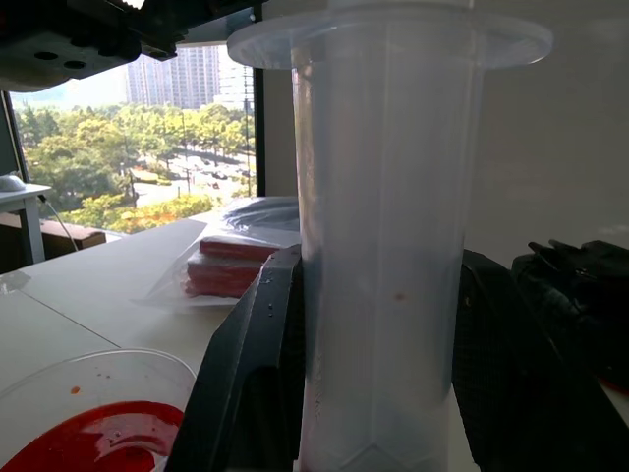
**Question:** The spot at pixel column 334, row 425: less than 5.8 cm from camera? (yes/no)
**Answer:** No.

**Question:** Report the point-to-point distance between the spot at pixel column 107, row 363 and the spot at pixel column 350, row 41. Tell me briefly.
**Answer:** Just about 20.7 cm.

**Question:** If I'm looking through this camera, how far away is the spot at pixel column 425, row 365? Tell me briefly.
**Answer:** I'd estimate 7.8 cm.

